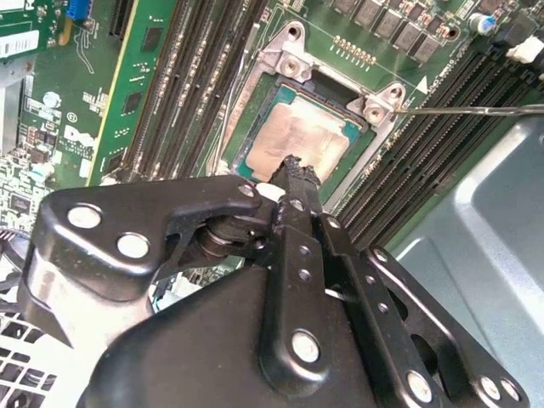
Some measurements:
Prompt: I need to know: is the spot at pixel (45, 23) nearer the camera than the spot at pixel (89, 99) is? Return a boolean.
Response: True

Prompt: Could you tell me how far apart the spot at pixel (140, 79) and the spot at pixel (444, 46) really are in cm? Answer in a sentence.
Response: It comes to 13.5 cm.

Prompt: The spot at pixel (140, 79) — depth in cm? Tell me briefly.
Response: Roughly 14.5 cm from the viewpoint.

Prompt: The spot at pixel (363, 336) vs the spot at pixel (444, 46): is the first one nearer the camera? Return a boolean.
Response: True

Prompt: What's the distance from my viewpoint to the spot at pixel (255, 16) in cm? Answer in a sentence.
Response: Its depth is about 14.4 cm.

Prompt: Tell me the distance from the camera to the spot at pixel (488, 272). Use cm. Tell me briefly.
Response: 15.1 cm, roughly.

